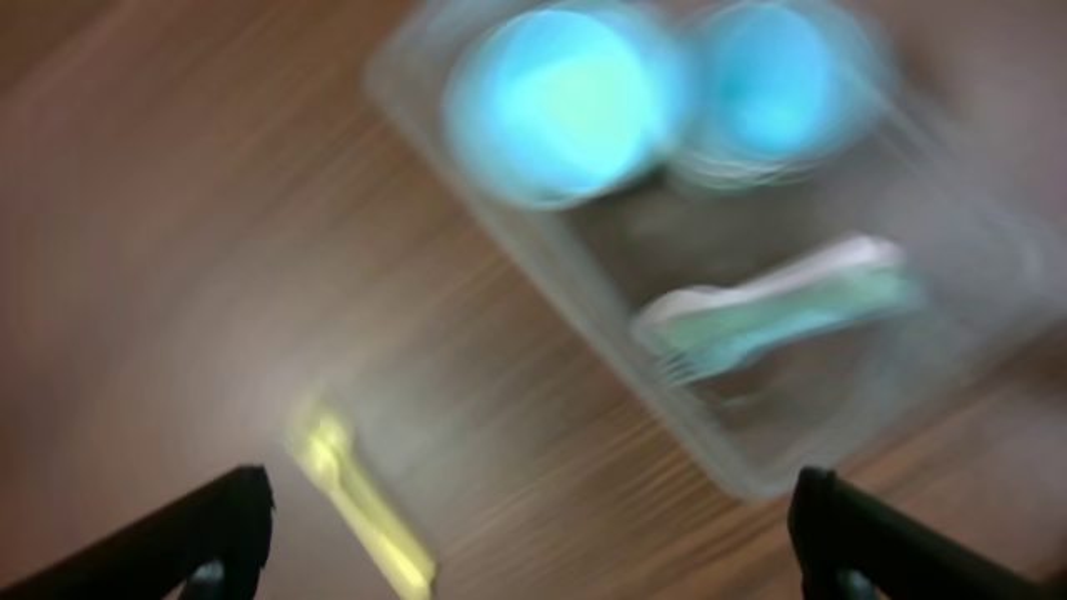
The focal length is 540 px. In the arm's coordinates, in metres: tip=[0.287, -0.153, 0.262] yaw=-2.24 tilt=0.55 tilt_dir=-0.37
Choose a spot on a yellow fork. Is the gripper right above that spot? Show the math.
Yellow fork: pixel (359, 500)
Where the gripper would land: (605, 378)
Gap right in the picture ≈ -0.178 m
Gap up in the picture ≈ -0.092 m
Picture right, in the arm's axes = (cos(yaw), sin(yaw)) = (cos(-2.24), sin(-2.24)) = (-0.620, -0.784)
Picture up, in the arm's axes = (-sin(yaw), cos(yaw)) = (0.784, -0.620)
Move = gap right * picture right + gap up * picture up = -0.178 * (-0.620, -0.784) + (-0.092) * (0.784, -0.620) = (0.038, 0.197) m
Target = tip + move = (0.287, -0.153) + (0.038, 0.197) = (0.325, 0.044) m
Length of the move = sqrt(0.038^2 + 0.197^2) = 0.201 m
Lined up (within 0.02 m)? 0.201 >= 0.02, so no
